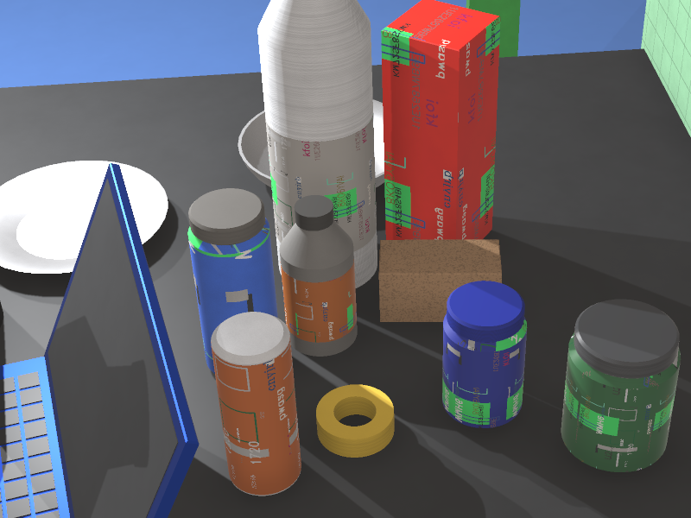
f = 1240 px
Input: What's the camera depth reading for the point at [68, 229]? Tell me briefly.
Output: That's 116cm.
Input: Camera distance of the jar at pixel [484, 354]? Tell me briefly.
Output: The depth is 88cm.
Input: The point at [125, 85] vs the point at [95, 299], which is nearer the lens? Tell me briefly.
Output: It looks like the point at [95, 299] is nearer.
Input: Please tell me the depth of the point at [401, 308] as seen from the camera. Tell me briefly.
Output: Roughly 103cm from the viewpoint.
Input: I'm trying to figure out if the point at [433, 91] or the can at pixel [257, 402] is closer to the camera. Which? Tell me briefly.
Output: The can at pixel [257, 402], I think.
